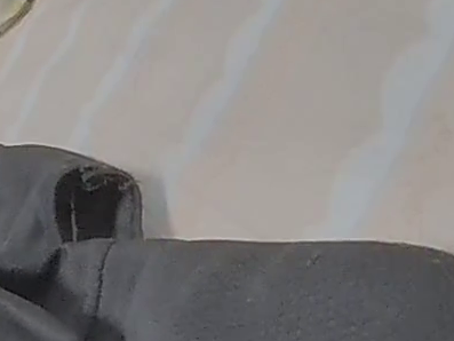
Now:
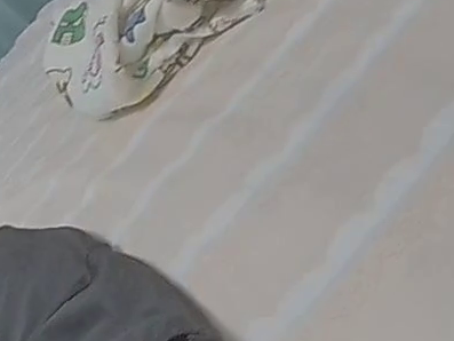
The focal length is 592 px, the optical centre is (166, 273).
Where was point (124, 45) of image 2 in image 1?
out of view
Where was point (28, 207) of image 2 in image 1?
out of view
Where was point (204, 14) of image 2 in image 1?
out of view
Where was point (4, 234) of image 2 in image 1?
out of view
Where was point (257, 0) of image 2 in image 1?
out of view
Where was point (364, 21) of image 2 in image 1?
out of view
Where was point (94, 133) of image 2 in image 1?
out of view
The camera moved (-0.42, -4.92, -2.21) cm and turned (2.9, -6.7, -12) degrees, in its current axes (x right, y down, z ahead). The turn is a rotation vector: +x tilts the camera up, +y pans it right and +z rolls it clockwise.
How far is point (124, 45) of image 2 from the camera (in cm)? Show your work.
In image 1: out of view, so can't triangulate
Estimated depth: about 42.6 cm
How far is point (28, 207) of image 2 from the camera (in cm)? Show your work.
In image 1: out of view, so can't triangulate
Estimated depth: about 50.9 cm
